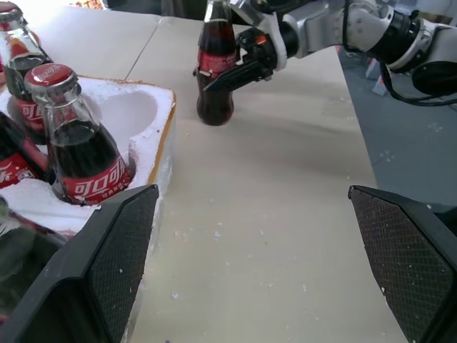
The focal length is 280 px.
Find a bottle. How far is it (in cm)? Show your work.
Position in the image: (218, 42)
Opposite edges: (198, 61), (235, 63)
Apparent span = sqrt((235 - 198)^2 + (63 - 61)^2) = 37 px
Actual span: about 4.6 cm
Distance from the camera = focal length * actual span / apparent span = 280 * 4.6 / 37 = 34.8 cm
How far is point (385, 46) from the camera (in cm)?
36.4
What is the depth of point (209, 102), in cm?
38.5
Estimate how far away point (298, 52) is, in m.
0.376
